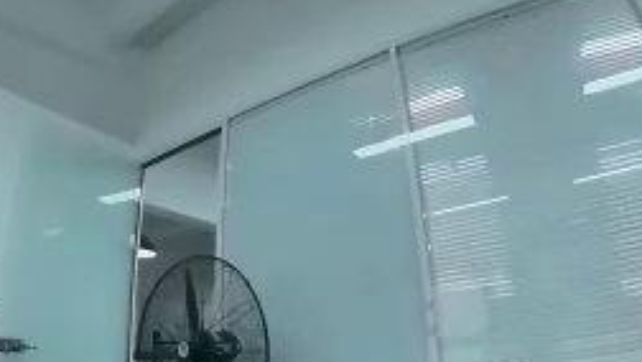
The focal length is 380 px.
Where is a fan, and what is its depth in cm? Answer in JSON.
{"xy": [202, 335], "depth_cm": 148.3}
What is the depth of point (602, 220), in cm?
113.8
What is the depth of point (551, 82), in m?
1.337
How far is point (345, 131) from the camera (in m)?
1.801
